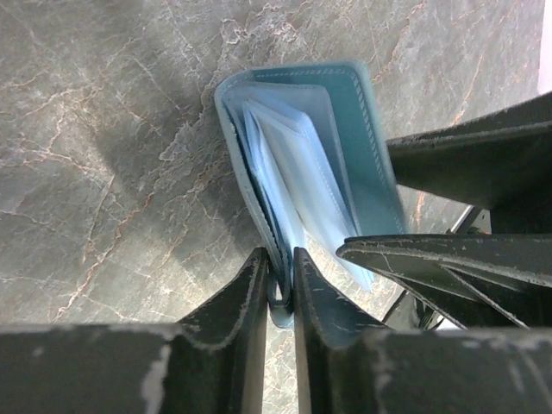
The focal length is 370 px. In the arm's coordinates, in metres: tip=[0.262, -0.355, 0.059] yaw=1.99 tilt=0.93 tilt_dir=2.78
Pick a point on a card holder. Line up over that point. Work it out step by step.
Card holder: pixel (318, 164)
Where the gripper would land: (211, 225)
Offset right in the picture ≈ 0.008 m
Offset up in the picture ≈ 0.037 m
Picture right, in the arm's axes = (cos(yaw), sin(yaw)) = (cos(1.99), sin(1.99)) = (-0.407, 0.913)
Picture up, in the arm's axes = (-sin(yaw), cos(yaw)) = (-0.913, -0.407)
Move = offset right * picture right + offset up * picture up = 0.008 * (-0.407, 0.913) + 0.037 * (-0.913, -0.407) = (-0.037, -0.008) m
Goal = tip + move = (0.262, -0.355) + (-0.037, -0.008) = (0.225, -0.363) m
Length of the move = sqrt((-0.037)^2 + (-0.008)^2) = 0.038 m
Already lined up (within 0.02 m)? 0.038 >= 0.02, so no
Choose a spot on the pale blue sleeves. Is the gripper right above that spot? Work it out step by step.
Pale blue sleeves: pixel (291, 185)
Where the gripper would land: (211, 225)
Offset right in the picture ≈ 0.008 m
Offset up in the picture ≈ 0.027 m
Picture right, in the arm's axes = (cos(yaw), sin(yaw)) = (cos(1.99), sin(1.99)) = (-0.407, 0.913)
Picture up, in the arm's axes = (-sin(yaw), cos(yaw)) = (-0.913, -0.407)
Move = offset right * picture right + offset up * picture up = 0.008 * (-0.407, 0.913) + 0.027 * (-0.913, -0.407) = (-0.028, -0.004) m
Goal = tip + move = (0.262, -0.355) + (-0.028, -0.004) = (0.234, -0.359) m
Length of the move = sqrt((-0.028)^2 + (-0.004)^2) = 0.028 m
Lined up (within 0.02 m)? 0.028 >= 0.02, so no
